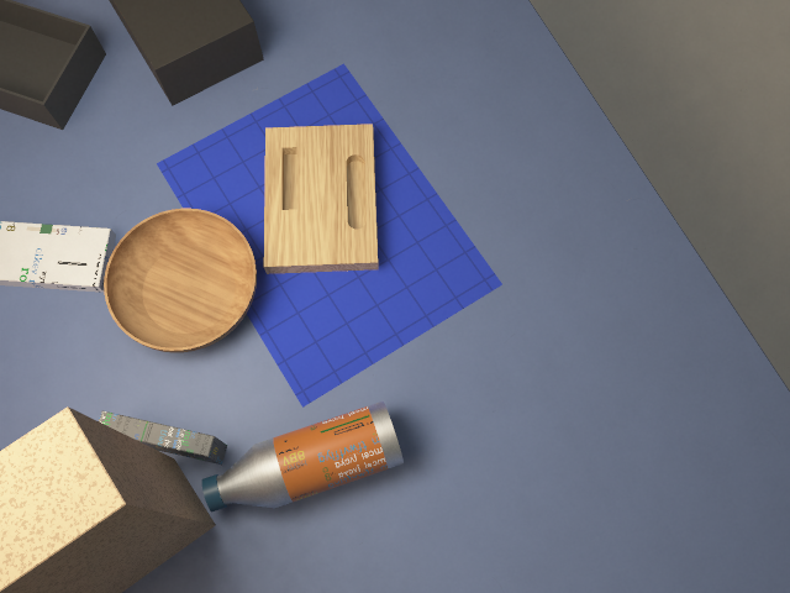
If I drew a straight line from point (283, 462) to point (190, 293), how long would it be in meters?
Roughly 0.21 m.
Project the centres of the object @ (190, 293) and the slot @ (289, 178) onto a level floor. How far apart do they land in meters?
Roughly 0.15 m.
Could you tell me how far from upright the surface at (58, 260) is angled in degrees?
Roughly 90 degrees.
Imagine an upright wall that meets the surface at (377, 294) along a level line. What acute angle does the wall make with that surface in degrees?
Roughly 90 degrees.
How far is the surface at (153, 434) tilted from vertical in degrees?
Roughly 90 degrees.
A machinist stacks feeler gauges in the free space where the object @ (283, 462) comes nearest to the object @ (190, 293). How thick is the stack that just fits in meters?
Roughly 0.10 m.
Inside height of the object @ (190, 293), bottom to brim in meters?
Roughly 0.03 m.
